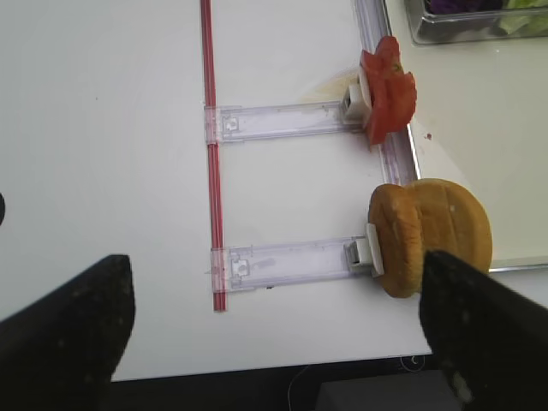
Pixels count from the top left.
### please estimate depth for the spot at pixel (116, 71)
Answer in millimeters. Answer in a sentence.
The z-distance from the camera to the spot at pixel (116, 71) is 431 millimeters.

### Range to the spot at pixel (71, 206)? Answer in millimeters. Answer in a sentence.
Looking through the camera, the spot at pixel (71, 206) is about 391 millimeters away.

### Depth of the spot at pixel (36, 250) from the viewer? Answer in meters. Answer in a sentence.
The distance from the camera to the spot at pixel (36, 250) is 0.380 meters.

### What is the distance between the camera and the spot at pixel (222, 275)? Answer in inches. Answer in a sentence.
The spot at pixel (222, 275) has a depth from the camera of 14.6 inches.

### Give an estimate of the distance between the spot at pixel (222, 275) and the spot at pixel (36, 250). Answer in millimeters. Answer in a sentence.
In the real scene, the spot at pixel (222, 275) and the spot at pixel (36, 250) are separated by 170 millimeters, point to point.

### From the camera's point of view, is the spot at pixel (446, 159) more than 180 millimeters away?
Yep.

